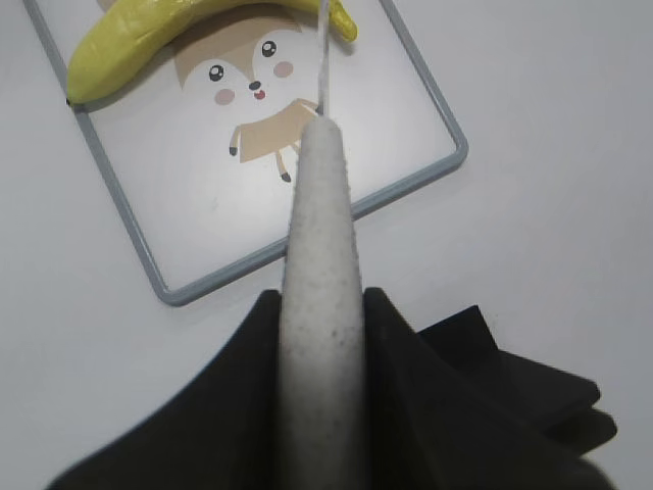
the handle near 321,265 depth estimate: 10.5 centimetres
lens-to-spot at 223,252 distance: 31.9 centimetres
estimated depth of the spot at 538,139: 33.5 centimetres
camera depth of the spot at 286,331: 9.9 centimetres
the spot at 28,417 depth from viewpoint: 31.2 centimetres
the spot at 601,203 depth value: 33.2 centimetres
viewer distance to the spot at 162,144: 32.6 centimetres
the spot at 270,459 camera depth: 9.6 centimetres
